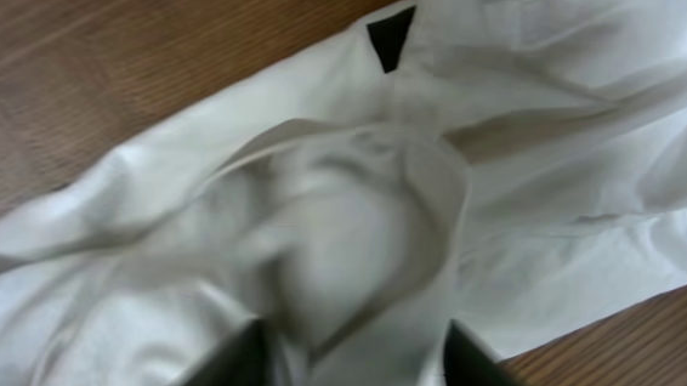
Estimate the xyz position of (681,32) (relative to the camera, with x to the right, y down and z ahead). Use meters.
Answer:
(0.176, -0.084, 0.199)

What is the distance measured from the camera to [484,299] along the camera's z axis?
0.20m

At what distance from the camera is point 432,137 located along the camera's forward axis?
16.7 centimetres

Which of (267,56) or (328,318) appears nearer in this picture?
(328,318)

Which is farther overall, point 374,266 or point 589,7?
point 589,7

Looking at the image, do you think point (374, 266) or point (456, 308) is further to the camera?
point (456, 308)

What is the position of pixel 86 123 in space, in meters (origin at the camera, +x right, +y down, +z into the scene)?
(-0.097, -0.026, 0.152)

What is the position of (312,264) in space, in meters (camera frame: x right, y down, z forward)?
(-0.010, 0.024, 0.135)

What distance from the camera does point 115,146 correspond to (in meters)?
0.15

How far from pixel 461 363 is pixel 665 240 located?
0.22 m

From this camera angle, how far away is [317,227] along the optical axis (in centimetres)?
13.9

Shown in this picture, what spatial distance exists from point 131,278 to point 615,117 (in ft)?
0.74

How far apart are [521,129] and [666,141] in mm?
100

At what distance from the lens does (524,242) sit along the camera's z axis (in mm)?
197

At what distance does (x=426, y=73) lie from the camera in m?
0.17

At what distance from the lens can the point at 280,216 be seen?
0.475 ft

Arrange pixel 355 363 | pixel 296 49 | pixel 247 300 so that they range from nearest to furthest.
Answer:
pixel 355 363 → pixel 247 300 → pixel 296 49

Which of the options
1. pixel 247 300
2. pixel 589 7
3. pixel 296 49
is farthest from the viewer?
pixel 589 7

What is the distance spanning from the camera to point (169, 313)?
0.15 metres

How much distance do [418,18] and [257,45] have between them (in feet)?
0.23

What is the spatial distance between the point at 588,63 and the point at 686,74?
2.45 inches

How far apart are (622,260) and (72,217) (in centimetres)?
27.1

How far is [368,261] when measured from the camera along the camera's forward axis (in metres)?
0.14
